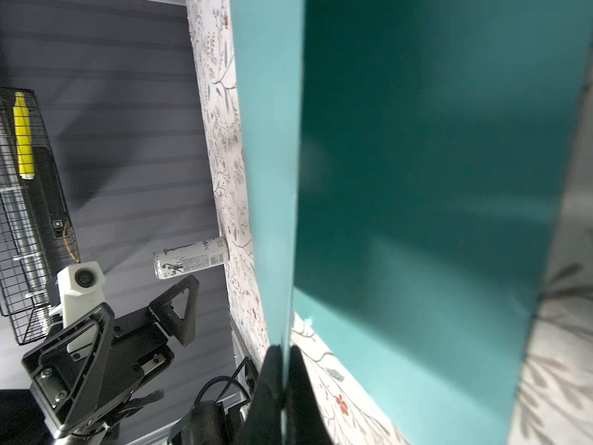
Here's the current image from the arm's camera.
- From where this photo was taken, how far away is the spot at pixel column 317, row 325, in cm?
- 21.8 cm.
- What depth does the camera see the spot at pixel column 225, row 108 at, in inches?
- 14.6 in.
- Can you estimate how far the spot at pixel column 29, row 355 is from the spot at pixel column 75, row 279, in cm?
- 8.6 cm.
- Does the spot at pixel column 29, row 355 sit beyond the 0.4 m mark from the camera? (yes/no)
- No.
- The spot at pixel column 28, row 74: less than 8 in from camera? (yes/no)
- No.
